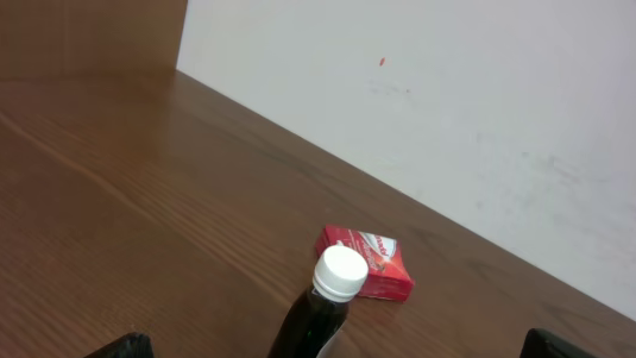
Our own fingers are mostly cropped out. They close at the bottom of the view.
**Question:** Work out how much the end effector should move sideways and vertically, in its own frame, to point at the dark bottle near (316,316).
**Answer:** Left by 0.6 cm and down by 8.3 cm

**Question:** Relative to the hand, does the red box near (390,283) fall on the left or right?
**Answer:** Right

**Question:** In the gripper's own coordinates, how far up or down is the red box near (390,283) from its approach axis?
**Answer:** Down by 15.3 cm

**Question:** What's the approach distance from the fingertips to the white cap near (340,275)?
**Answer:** Around 10.9 cm

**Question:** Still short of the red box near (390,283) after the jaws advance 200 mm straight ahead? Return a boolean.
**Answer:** True

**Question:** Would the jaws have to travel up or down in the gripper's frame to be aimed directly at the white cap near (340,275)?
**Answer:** Down

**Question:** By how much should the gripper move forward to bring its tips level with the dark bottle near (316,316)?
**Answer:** Around 10.8 cm

